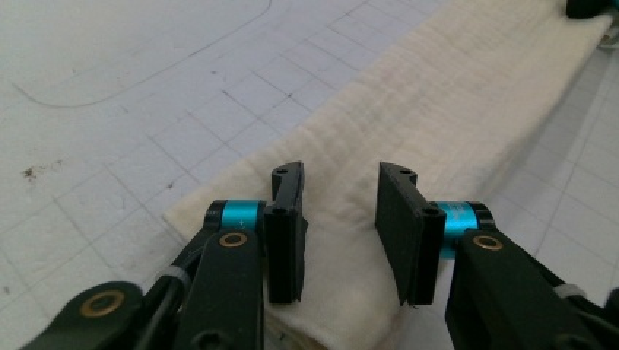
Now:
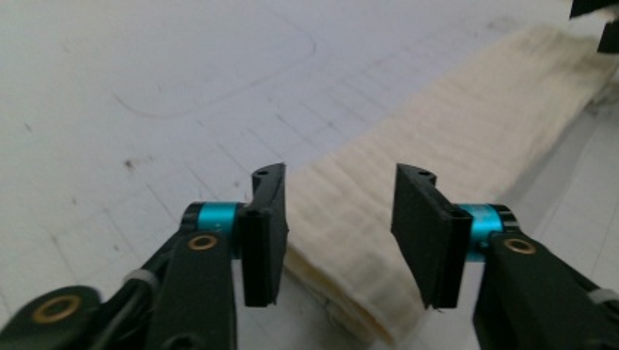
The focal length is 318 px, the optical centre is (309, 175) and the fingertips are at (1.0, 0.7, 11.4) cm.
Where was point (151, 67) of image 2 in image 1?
[63, 45]
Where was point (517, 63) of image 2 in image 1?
[514, 2]
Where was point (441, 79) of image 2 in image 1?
[424, 24]
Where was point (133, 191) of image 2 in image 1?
[34, 209]
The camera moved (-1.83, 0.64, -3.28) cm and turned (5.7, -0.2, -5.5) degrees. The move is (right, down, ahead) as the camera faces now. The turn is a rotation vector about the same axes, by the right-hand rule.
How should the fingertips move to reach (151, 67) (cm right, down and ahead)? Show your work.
Same point in image 1: (63, 45)
Lens distortion: small
With the camera's turn undone = (63, 45) rotated by (-5.7, 0.2, 5.5) degrees = (86, 59)
Parallax in x = 86 - 151 = -65 px
Pixels from centre = 86 - 309 = -223 px
Depth = (focal length × move right - pixels from centre × move ahead) / parallax = (318 × (-1.83) - (-223) × (-3.28)) / (-65) = (-581.94 - 731.44) / (-65) = -1313.38 / (-65) = 20.2 cm
Right of the camera ≈ -10.2 cm
Down from the camera ≈ -6.9 cm
Offset = (right, down, depth) - fingertips = (-10.2, -6.9, 20.2) - (1.0, 0.7, 11.4) = (-11.2, -7.6, 8.8) cm
Would the fingertips close on that exact spot? no
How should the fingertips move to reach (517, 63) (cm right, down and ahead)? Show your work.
Same point in image 1: (514, 2)
Lens distortion: small
With the camera's turn undone = (514, 2) rotated by (-5.7, 0.2, 5.5) degrees = (520, 60)
Parallax in x = 520 - 517 = 3 px, too small to triangulate
Depth by eye ≈ 22.3 cm
Right of the camera = (x - centre x) × depth / focal length = (517 - 309) × 22.3 / 318 = 14.6 cm
Down from the camera = (y - centre y) × depth / focal length = (63 - 175) × 22.3 / 318 = -7.9 cm
Offset = (right, down, depth) - fingertips = (14.6, -7.9, 22.3) - (1.0, 0.7, 11.4) = (13.6, -8.6, 10.9) cm
Would the fingertips close on that exact spot? no
